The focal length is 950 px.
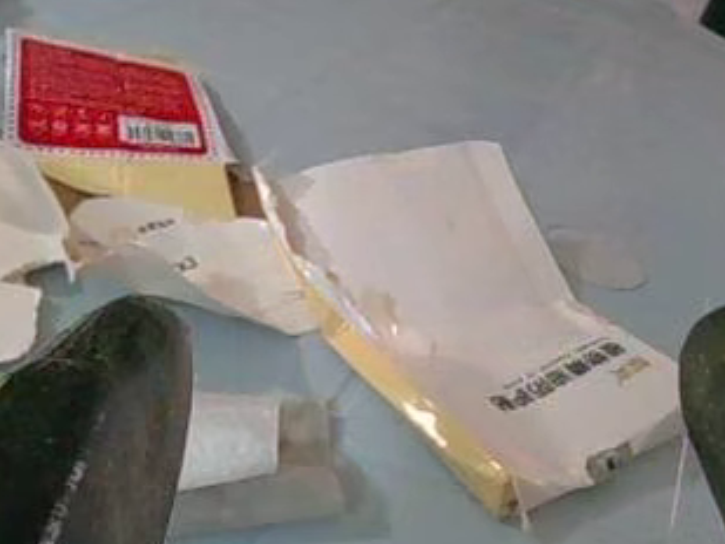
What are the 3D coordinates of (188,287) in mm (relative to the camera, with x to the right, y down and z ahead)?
(-58, 5, 317)

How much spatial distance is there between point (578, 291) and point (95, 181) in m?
0.196

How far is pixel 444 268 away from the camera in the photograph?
35.8cm

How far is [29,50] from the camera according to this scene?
0.412 metres

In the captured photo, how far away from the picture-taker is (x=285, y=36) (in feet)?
1.827

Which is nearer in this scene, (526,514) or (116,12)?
(526,514)

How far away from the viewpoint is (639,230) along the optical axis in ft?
1.485

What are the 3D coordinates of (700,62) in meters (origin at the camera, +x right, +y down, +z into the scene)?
(0.269, -0.167, 0.759)

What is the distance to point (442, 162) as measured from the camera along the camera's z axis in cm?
38.6

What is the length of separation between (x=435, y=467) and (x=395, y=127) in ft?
0.792

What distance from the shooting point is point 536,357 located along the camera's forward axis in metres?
0.333

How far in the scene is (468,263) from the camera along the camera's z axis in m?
0.365

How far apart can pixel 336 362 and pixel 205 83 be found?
0.701 ft

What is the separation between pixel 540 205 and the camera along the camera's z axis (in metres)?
0.451

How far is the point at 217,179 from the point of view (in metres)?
0.381

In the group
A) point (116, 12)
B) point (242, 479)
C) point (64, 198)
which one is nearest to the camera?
point (242, 479)

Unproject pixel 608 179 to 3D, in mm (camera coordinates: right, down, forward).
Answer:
(128, -48, 496)

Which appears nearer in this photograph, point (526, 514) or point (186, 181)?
point (526, 514)

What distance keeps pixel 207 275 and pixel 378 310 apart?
0.197 feet

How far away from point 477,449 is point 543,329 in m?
0.081

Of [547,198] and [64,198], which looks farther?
[547,198]

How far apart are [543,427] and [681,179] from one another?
0.271 metres

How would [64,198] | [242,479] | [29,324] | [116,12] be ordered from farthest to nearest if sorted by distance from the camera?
1. [116,12]
2. [64,198]
3. [29,324]
4. [242,479]
